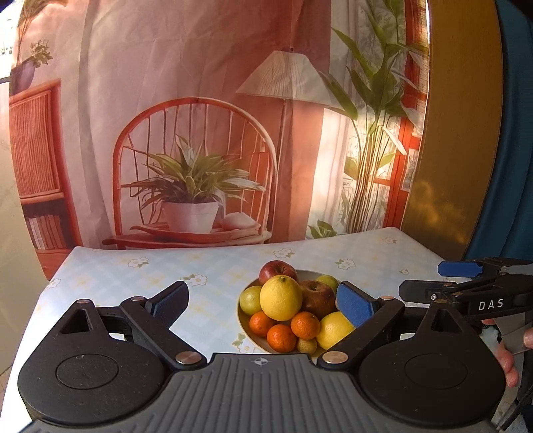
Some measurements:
[request] Work out the camera-relative left/right, up/down and forward/back move that takes the large yellow citrus near x=280, y=298 to the spot where the bowl near x=260, y=341 is. (in metres)
[reply] 0.02 m left, 0.06 m down, 0.01 m forward
[request] What camera-frame translation would place the tangerine near x=282, y=340 exactly where the large yellow citrus near x=280, y=298 is (left/right, up/down, forward/back)? (in metres)
[reply] 0.00 m left, 0.05 m up, 0.01 m forward
[request] Looking at the gripper camera image, is the large yellow citrus near x=280, y=298 wider than 0.1 m?
[reply] No
